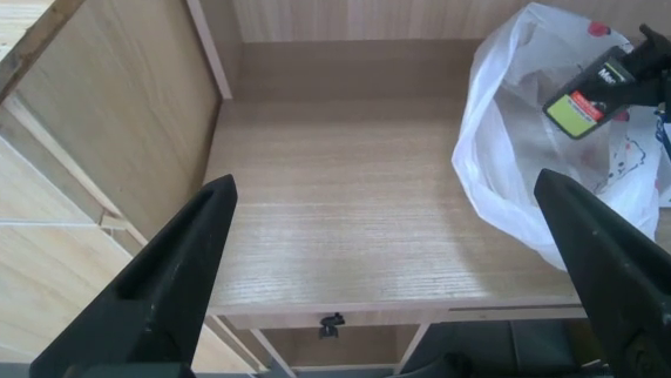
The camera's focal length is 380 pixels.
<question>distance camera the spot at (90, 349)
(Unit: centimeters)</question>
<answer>7.0 cm</answer>
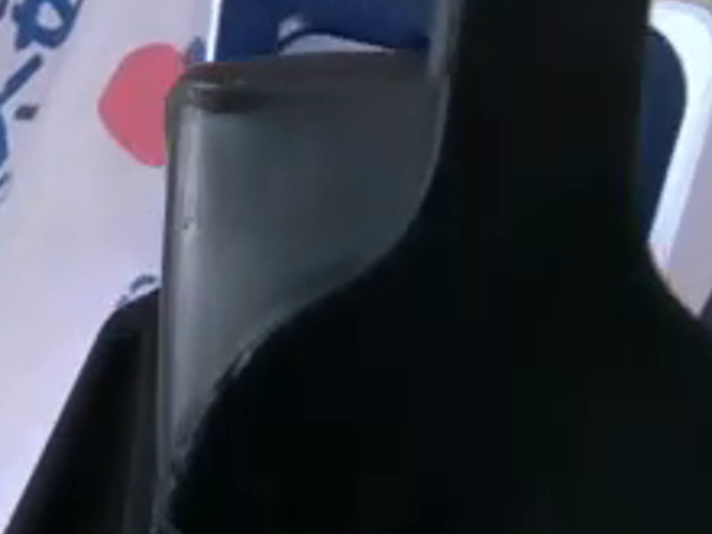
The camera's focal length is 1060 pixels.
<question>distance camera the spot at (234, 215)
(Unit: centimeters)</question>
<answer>7.8 cm</answer>
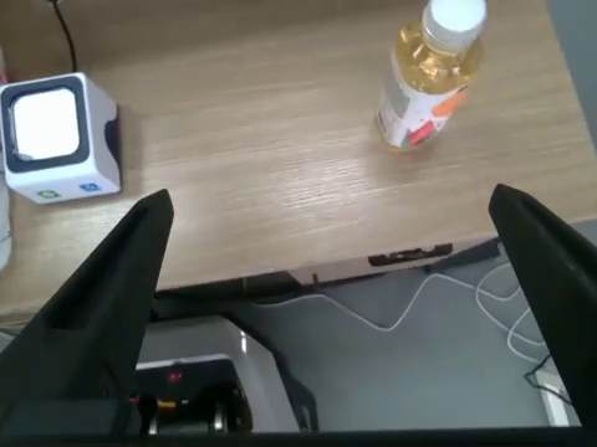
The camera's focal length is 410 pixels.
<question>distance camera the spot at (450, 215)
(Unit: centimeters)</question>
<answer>43.0 cm</answer>
